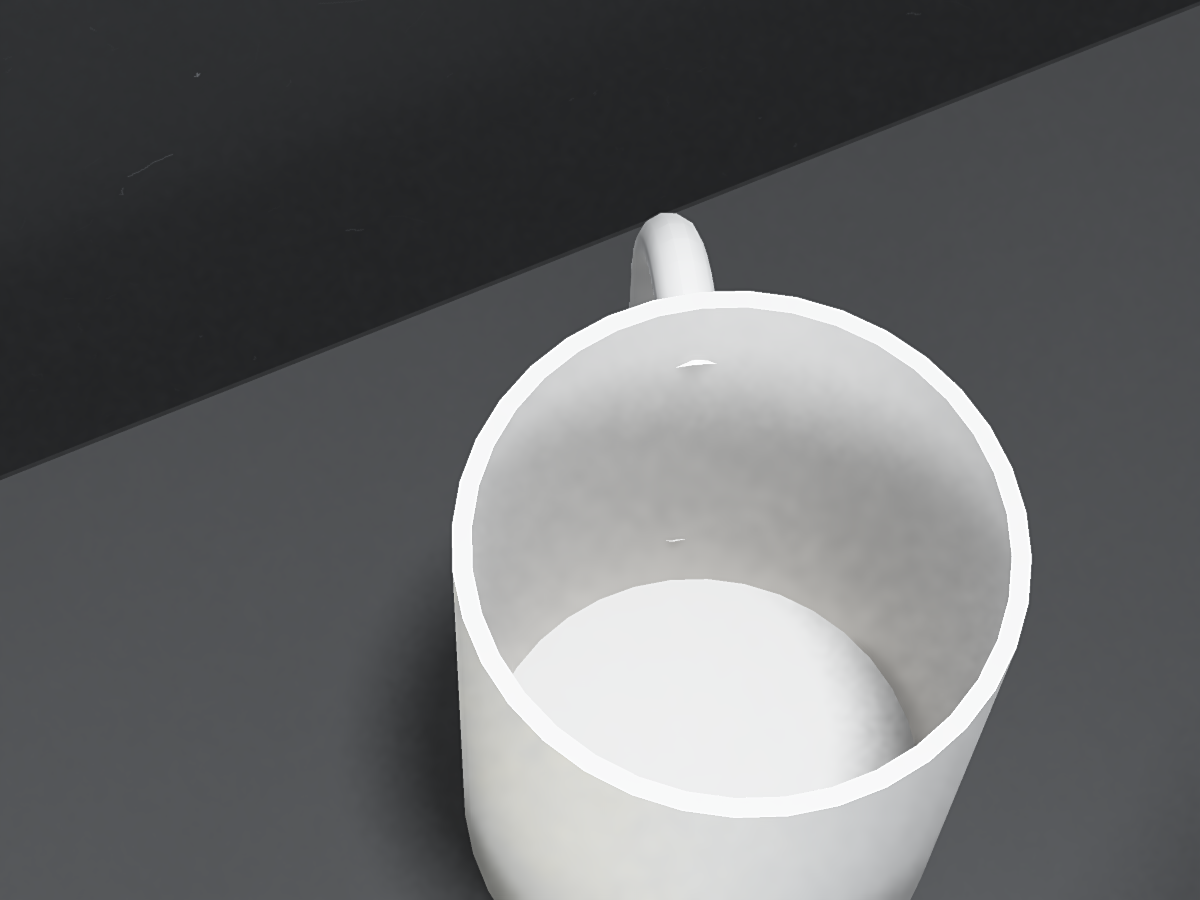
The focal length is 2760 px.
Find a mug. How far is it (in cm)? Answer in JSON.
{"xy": [727, 601], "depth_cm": 52.2}
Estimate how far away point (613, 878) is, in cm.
43.1
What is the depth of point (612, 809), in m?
0.40
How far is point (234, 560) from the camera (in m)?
0.53
